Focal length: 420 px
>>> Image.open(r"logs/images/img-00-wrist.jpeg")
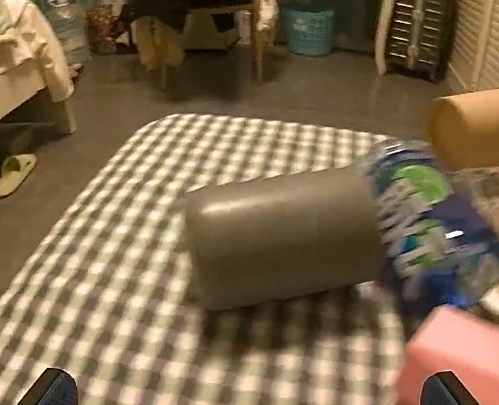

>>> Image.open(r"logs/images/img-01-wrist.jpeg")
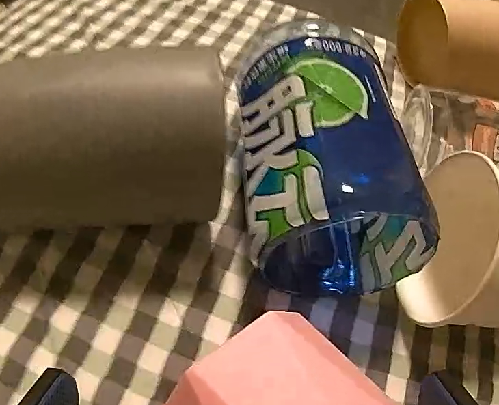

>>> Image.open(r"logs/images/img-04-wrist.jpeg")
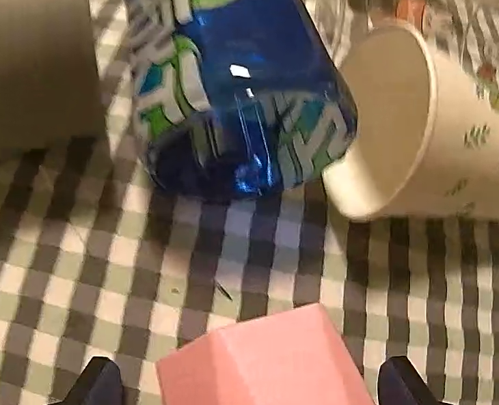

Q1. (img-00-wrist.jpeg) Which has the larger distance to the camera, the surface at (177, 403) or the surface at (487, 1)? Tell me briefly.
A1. The surface at (487, 1), it's more distant.

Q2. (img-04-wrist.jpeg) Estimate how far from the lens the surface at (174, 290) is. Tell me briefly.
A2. About 0.14 metres.

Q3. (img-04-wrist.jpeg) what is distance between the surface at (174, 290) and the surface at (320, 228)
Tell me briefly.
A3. approx 0.06 metres

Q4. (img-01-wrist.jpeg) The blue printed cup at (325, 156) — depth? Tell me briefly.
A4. Maybe 0.13 metres.

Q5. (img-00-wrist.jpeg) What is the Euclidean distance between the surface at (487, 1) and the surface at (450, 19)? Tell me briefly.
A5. About 0.52 metres, straight-line.

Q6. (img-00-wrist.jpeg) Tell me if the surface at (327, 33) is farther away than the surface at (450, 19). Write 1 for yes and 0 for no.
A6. 1

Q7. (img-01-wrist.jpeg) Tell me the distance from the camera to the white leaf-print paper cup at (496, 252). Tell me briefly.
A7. Its depth is about 0.12 metres.

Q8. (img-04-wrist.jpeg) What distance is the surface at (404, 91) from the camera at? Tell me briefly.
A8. Maybe 0.12 metres.

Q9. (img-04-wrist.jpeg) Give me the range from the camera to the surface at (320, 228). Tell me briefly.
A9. Depth: 0.16 metres.

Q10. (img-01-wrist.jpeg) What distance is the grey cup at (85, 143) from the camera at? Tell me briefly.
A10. The depth is 0.13 metres.

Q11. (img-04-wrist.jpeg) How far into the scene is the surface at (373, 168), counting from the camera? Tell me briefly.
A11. About 0.14 metres from the camera.

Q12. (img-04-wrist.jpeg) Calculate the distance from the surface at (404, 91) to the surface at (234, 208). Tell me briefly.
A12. I get 0.07 metres.

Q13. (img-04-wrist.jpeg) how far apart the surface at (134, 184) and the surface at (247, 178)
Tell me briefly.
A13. 0.04 metres

